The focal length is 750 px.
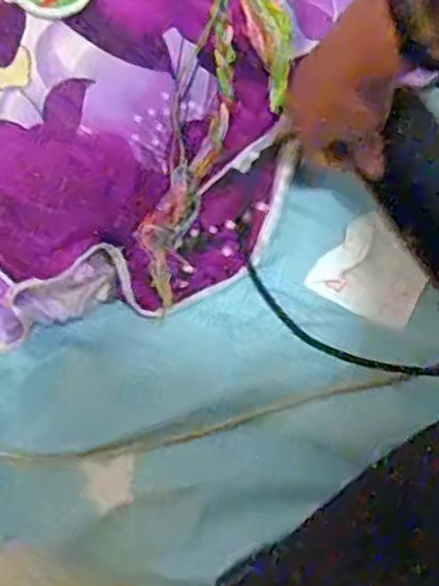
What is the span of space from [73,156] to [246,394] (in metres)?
0.19

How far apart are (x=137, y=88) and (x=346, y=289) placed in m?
0.20

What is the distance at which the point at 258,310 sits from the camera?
0.53 m

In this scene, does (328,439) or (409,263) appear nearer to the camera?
(328,439)

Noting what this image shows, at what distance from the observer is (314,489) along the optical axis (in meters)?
0.48

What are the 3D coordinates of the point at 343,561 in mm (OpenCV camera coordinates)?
(71, 151, 447)

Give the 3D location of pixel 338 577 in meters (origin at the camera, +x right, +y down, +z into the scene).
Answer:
(0.068, 0.159, 0.445)

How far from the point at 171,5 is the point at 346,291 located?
23.6cm

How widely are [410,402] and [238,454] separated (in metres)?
0.11

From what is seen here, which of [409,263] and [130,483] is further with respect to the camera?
[409,263]

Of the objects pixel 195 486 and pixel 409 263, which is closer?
pixel 195 486

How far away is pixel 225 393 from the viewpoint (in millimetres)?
505

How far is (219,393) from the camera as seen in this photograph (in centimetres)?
50.5

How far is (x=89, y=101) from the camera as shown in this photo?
491mm

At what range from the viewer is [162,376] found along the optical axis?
1.658 feet

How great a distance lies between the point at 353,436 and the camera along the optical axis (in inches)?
19.26

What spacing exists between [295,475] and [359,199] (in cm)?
20.9

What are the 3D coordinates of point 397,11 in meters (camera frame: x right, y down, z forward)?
(0.089, -0.141, 0.360)

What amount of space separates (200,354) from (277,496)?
4.00 inches

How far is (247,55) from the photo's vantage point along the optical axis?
0.54m

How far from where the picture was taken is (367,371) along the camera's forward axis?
0.50 m
